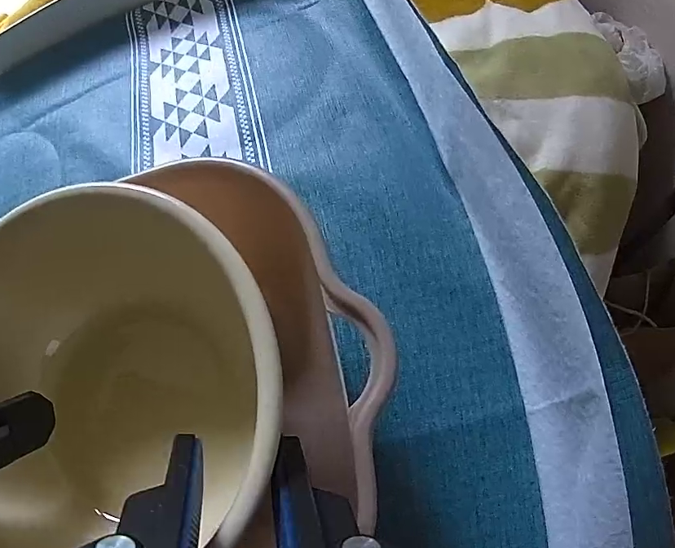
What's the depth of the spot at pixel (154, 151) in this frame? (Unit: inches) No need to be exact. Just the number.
9

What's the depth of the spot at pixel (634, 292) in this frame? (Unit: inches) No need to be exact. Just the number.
21

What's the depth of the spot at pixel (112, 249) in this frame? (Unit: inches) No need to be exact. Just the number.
5

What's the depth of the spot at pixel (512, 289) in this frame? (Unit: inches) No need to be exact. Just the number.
7

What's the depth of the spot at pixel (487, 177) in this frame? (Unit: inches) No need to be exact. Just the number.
7

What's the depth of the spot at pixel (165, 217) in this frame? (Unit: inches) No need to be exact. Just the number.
4

